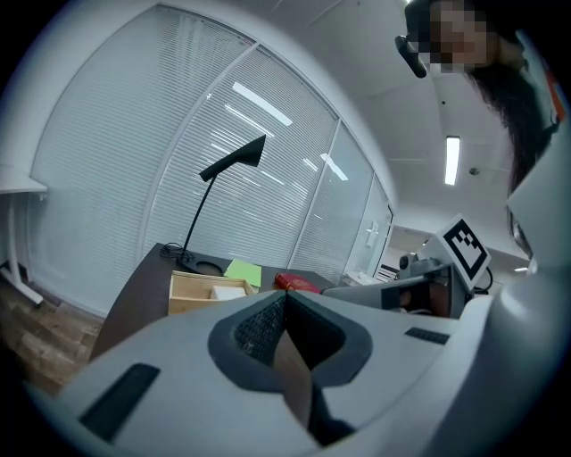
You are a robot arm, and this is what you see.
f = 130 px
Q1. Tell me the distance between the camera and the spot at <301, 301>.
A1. 8.7 centimetres

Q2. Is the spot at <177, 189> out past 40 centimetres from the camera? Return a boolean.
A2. true

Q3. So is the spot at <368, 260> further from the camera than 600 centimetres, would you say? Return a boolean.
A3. false

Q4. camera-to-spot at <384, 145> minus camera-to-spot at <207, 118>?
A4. 146.8 centimetres

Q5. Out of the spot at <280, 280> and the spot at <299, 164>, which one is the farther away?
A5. the spot at <299, 164>

